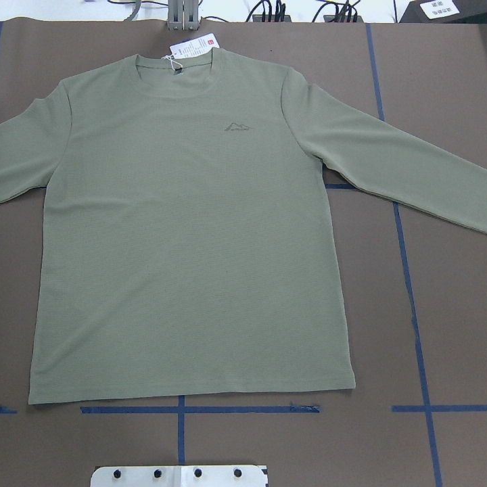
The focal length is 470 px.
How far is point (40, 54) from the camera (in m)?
1.008
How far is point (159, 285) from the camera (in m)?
0.829
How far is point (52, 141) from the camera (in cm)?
92.8
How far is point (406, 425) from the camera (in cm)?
75.5
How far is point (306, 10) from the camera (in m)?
1.197
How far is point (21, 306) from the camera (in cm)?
81.8
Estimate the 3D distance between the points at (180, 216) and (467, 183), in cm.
55.1
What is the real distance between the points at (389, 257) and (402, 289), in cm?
6.2
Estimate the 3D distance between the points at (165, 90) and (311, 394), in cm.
64.5
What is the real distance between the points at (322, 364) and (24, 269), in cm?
53.9
